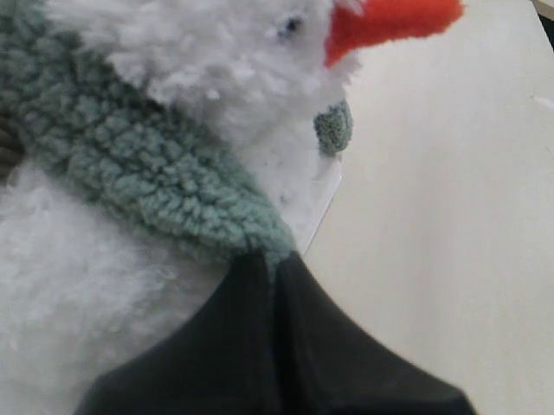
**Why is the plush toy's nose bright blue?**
It isn't blue; it's orange-red.

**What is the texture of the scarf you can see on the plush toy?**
It has a nubby, fleecy texture with small curly tufts.

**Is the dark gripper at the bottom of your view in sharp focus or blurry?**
Blurry

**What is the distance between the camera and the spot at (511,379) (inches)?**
approx. 8.7 inches

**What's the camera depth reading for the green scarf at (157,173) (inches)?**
approx. 4.1 inches

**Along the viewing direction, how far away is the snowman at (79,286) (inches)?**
approx. 4.0 inches

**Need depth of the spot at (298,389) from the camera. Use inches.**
approx. 2.4 inches

